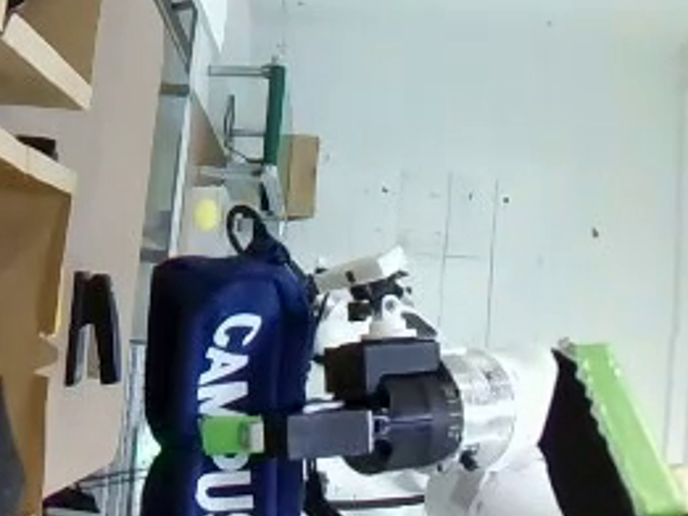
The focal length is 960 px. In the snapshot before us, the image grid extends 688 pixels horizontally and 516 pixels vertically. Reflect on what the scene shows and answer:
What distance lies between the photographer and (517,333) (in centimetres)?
390.7

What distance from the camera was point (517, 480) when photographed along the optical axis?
68.1 cm

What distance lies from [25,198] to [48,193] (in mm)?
17

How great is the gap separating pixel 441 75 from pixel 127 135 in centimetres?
303.5

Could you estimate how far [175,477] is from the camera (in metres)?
0.575

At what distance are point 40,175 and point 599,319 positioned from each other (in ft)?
11.888

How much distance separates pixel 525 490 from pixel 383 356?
0.511 ft

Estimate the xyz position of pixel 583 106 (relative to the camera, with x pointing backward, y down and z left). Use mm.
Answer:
(-4011, -632, -1043)

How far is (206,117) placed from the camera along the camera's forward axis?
2514mm

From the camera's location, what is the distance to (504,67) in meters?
4.002

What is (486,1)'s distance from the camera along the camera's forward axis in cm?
384.7

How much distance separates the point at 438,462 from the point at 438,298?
3282mm

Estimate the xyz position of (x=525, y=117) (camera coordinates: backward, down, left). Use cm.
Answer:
(-399.2, -58.5, -78.0)

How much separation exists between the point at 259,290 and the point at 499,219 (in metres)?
3.446

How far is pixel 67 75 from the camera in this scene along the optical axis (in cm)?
56.4

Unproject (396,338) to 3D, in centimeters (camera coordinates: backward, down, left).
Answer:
(-65.2, 5.5, -3.6)

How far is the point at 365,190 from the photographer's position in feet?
12.910

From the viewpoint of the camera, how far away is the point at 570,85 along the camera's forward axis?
4015 mm
